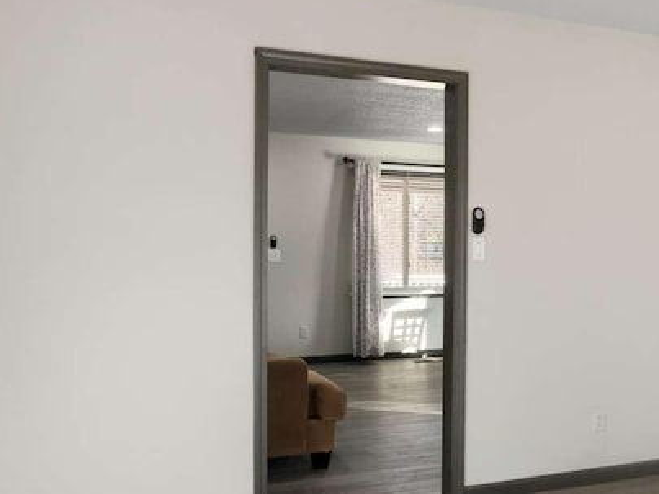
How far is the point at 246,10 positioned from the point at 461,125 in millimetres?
1139

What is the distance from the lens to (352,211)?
805 centimetres

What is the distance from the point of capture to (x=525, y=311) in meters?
3.53

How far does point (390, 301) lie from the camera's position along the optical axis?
26.8 feet

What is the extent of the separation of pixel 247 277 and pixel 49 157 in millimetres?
915

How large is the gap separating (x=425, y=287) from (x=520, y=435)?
4.89m

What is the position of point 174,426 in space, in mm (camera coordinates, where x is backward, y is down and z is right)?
(-2963, 764, -658)

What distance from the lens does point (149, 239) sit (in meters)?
2.94

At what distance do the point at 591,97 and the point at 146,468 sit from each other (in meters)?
2.89

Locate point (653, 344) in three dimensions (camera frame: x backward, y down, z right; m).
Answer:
(-3.80, 0.55, 1.84)

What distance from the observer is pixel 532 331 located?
3.54 m

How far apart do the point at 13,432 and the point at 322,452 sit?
1.79 metres

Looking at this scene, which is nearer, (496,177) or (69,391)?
(69,391)

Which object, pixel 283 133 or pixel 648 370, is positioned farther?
pixel 283 133

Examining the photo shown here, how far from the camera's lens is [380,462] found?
4.11 m

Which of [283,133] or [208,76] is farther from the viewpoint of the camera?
[283,133]

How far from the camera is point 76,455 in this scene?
112 inches

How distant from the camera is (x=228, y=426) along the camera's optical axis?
3.03 meters

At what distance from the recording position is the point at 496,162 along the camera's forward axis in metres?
3.46

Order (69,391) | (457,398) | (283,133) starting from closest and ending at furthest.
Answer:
(69,391) < (457,398) < (283,133)

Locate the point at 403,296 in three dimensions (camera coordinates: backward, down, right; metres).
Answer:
(-8.21, 0.60, 0.89)

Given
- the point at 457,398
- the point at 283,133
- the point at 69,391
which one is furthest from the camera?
the point at 283,133

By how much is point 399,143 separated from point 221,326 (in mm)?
5542
